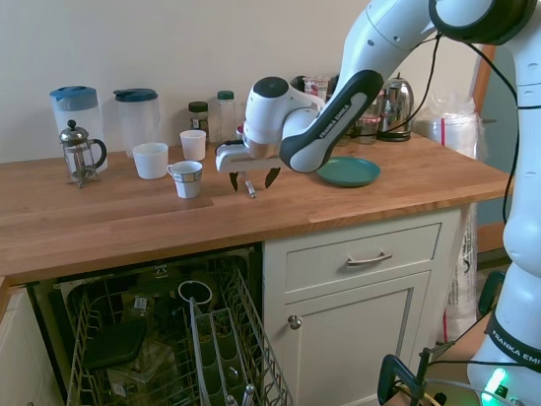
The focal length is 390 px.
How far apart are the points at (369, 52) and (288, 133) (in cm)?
21.6
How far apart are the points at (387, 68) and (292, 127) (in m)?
0.211
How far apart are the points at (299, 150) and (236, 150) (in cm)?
20.1
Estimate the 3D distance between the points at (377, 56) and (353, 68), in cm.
4.2
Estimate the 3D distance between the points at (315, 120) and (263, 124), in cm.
13.4
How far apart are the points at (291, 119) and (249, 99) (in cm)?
9.4
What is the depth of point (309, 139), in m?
0.723
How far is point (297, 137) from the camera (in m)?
0.745
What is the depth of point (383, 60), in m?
0.634
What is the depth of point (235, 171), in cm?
96.4
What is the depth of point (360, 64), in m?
0.639
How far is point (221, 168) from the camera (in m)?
0.928
